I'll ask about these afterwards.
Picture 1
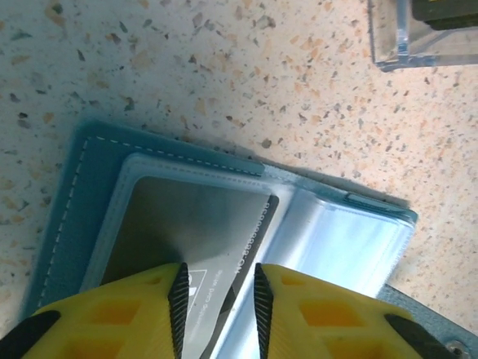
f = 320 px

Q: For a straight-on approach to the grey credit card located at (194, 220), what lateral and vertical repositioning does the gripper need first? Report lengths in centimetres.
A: Left: 0.8 centimeters, then up: 1.7 centimeters.
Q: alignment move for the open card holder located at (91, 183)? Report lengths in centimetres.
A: Left: 3.2 centimeters, then up: 3.3 centimeters.
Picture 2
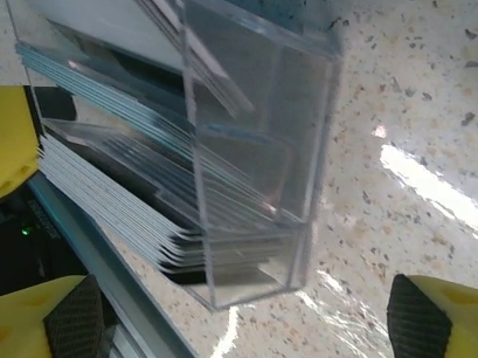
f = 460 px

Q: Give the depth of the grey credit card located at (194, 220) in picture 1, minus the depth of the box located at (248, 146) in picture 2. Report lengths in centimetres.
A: -4.1 centimeters.
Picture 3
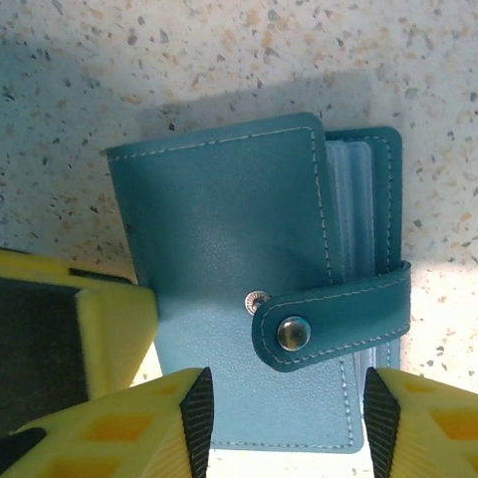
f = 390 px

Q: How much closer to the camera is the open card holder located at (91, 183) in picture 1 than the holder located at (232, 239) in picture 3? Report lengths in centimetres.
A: 3.2 centimeters.
